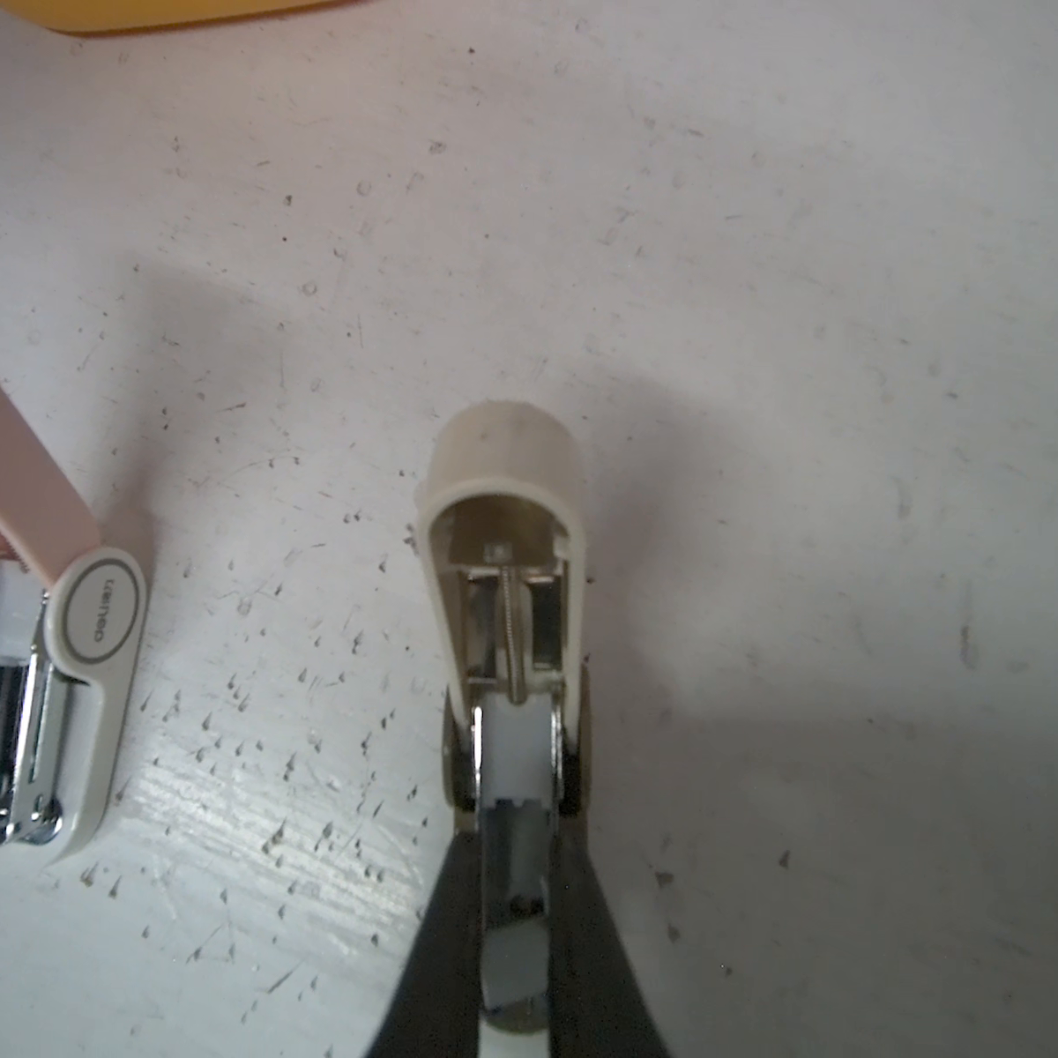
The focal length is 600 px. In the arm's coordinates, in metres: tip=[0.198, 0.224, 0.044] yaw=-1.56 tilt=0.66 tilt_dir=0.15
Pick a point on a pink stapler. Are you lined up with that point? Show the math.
Pink stapler: at (21, 567)
Spot straight below the gripper: (515, 837)
Offset right in the image ≈ -0.104 m
Offset up in the image ≈ 0.046 m
Image right, in the arm's axes = (cos(yaw), sin(yaw)) = (cos(-1.56), sin(-1.56)) = (0.011, -1.000)
Image up, in the arm's axes = (-sin(yaw), cos(yaw)) = (1.000, 0.011)
Move = offset right × image right + offset up × image up = -0.104 × (0.011, -1.000) + 0.046 × (1.000, 0.011) = (0.045, 0.105) m
Goal = tip + move = (0.198, 0.224) + (0.045, 0.105) = (0.243, 0.329) m
Length of the move = √(0.045² + 0.105²) = 0.114 m
Lined up (within 0.02 m)? 0.114 ≥ 0.02, so no
